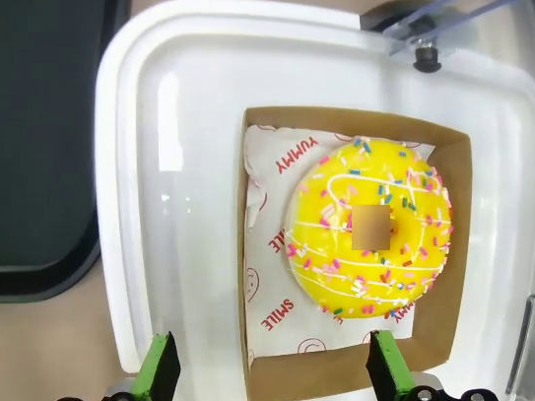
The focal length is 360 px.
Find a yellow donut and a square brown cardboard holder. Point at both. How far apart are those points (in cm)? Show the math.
Yellow donut: pixel (353, 284), depth ≈ 16.9 cm
Square brown cardboard holder: pixel (279, 378), depth ≈ 18.7 cm
Offset across the image ≈ 6.8 cm
Depth offset = 18.7 - 16.9 = 1.8 cm
Total distance = sqrt(offset across the image^2 + depth offset^2) = sqrt(6.8^2 + 1.8^2) = 7.0 cm
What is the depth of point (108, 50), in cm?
13.2
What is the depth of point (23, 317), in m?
0.157
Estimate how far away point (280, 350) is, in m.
0.200
